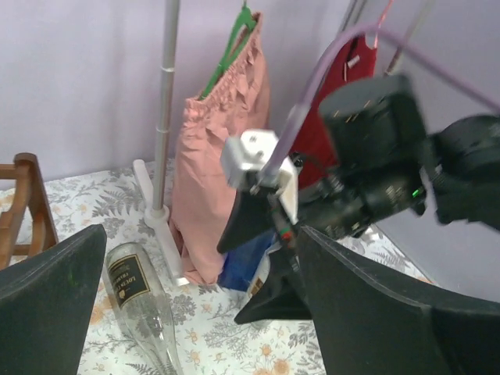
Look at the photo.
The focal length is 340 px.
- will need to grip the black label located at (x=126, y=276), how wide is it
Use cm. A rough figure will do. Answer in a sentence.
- The width across the black label located at (x=126, y=276) works out to 6 cm.
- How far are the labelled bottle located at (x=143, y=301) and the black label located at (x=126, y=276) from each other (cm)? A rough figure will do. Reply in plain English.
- Straight-line distance, the labelled bottle located at (x=143, y=301) to the black label located at (x=126, y=276): 5 cm.
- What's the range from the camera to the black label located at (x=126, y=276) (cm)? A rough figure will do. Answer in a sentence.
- The camera is separated from the black label located at (x=126, y=276) by 61 cm.
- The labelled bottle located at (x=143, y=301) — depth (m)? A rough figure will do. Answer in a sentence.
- The labelled bottle located at (x=143, y=301) sits 0.61 m from the camera.
